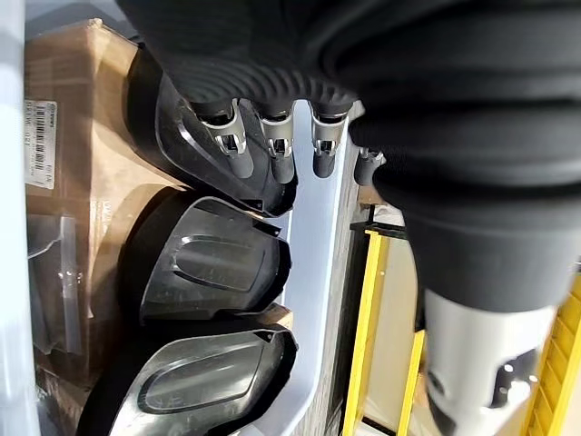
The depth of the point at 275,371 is 392 mm.
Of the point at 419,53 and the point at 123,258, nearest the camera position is the point at 419,53.
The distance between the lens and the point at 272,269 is 402 mm.
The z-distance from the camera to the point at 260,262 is 381 mm.
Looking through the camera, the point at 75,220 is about 234 mm away.
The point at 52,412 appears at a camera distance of 265 mm.
